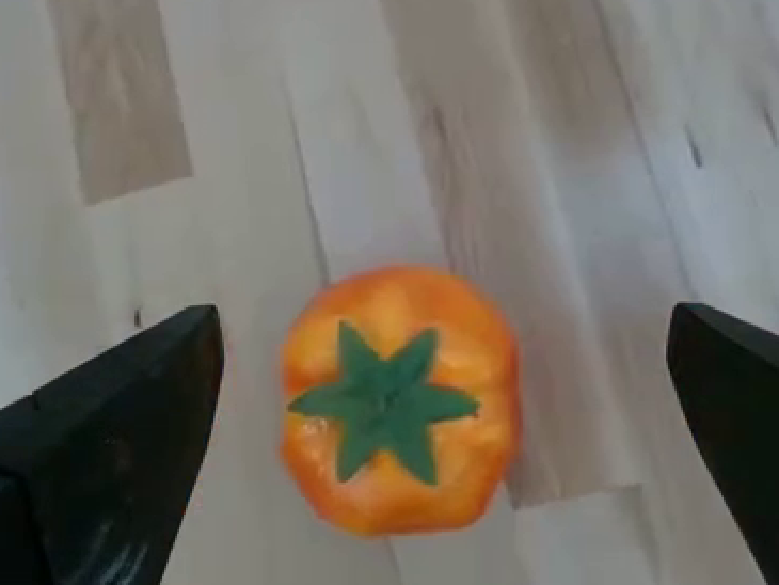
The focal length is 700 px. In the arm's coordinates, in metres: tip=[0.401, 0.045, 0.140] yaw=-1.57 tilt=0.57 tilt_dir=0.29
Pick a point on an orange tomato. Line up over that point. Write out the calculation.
Orange tomato: pixel (395, 398)
Spot straight below the gripper: (476, 341)
Offset right in the picture ≈ -0.022 m
Offset up in the picture ≈ -0.015 m
Picture right, in the arm's axes = (cos(yaw), sin(yaw)) = (cos(-1.57), sin(-1.57)) = (0.001, -1.000)
Picture up, in the arm's axes = (-sin(yaw), cos(yaw)) = (1.000, 0.001)
Move = offset right × picture right + offset up × picture up = -0.022 × (0.001, -1.000) + (-0.015) × (1.000, 0.001) = (-0.015, 0.022) m
Goal = tip + move = (0.401, 0.045) + (-0.015, 0.022) = (0.386, 0.067) m
Length of the move = √((-0.015)² + 0.022²) = 0.027 m
Already lined up (within 0.02 m)? 0.027 ≥ 0.02, so no
